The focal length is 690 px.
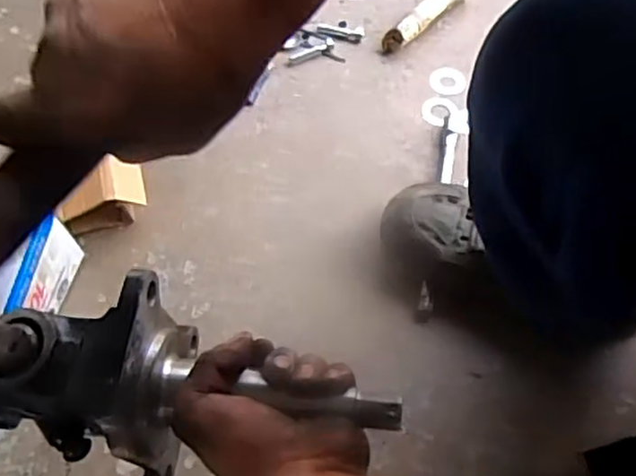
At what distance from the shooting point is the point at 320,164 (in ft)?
2.498

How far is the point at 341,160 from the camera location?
2.521 feet

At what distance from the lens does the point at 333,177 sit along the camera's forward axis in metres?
0.755

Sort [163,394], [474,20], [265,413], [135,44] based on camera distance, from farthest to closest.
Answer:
1. [474,20]
2. [163,394]
3. [265,413]
4. [135,44]

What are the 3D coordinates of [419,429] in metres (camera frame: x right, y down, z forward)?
(0.090, 0.170, 0.611)

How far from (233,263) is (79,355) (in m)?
0.348

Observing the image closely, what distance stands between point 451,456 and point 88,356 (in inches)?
14.27

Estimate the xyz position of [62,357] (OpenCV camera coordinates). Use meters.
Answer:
(-0.129, 0.060, 0.350)

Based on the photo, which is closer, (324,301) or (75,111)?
(75,111)

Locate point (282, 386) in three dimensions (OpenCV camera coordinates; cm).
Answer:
(-2.1, 8.6, 39.8)

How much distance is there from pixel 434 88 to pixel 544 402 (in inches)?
15.56

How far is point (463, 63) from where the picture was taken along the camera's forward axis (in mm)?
857

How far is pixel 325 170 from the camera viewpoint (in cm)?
75.8

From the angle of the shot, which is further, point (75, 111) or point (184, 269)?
point (184, 269)

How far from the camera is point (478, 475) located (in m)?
0.589

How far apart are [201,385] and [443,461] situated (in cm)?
30.5

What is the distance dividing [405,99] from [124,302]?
528 millimetres

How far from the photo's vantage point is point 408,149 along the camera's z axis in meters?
0.779

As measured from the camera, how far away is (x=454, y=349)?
65.3 centimetres

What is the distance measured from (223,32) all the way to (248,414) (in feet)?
0.639

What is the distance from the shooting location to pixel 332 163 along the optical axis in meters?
0.764

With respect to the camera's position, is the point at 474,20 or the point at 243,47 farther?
the point at 474,20

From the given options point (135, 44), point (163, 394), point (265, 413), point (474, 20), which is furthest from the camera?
point (474, 20)
